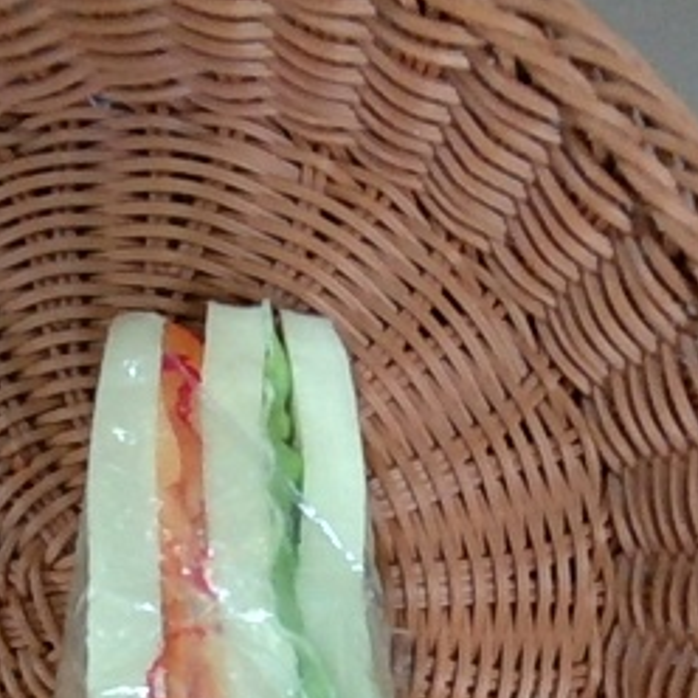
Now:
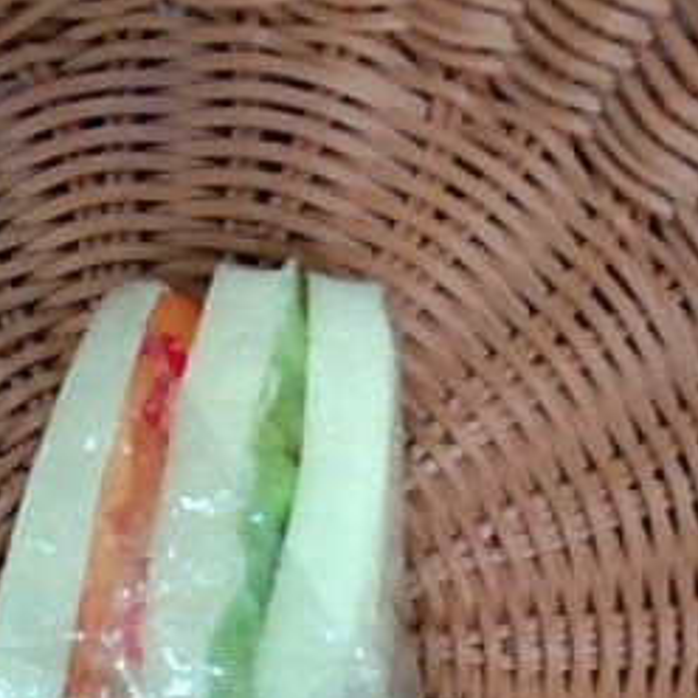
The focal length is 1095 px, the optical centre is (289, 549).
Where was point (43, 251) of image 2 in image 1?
[6, 291]
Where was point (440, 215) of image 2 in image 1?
[310, 254]
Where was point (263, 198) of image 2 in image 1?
[173, 245]
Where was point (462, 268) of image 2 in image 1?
[329, 294]
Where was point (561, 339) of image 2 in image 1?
[408, 346]
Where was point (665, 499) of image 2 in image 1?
[496, 469]
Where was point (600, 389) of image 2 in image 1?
[440, 385]
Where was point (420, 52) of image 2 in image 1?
[292, 130]
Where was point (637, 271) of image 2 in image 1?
[466, 293]
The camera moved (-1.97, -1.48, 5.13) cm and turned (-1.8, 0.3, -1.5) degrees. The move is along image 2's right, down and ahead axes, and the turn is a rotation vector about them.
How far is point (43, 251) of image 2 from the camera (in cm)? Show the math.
Match in image 1: (6, 291)
Lens distortion: small
With the camera's turn undone = (6, 291) rotated by (1.8, -0.3, 1.5) degrees = (5, 247)
Disparity in x = 5 − 43 = -38 px
Pixels from centre = 5 − 289 = -284 px
Depth = (focal length × move right − pixels from centre × move ahead) ÷ disparity = (1095 × (-1.97) − (-284) × 5.13) ÷ (-38) = (-2157.15 − (-1456.92)) ÷ (-38) = -700.23 ÷ (-38) = 18.4 cm
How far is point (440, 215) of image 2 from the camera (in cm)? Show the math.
Match in image 1: (310, 254)
Lens distortion: small
With the camera's turn undone = (310, 254) rotated by (1.8, -0.3, 1.5) degrees = (313, 217)
Disparity in x = 313 − 440 = -127 px
Pixels from centre = 313 − 289 = 24 px
Depth = (focal length × move right − pixels from centre × move ahead) ÷ disparity = (1095 × (-1.97) − 24 × 5.13) ÷ (-127) = (-2157.15 − 123.12) ÷ (-127) = -2280.27 ÷ (-127) = 18.0 cm
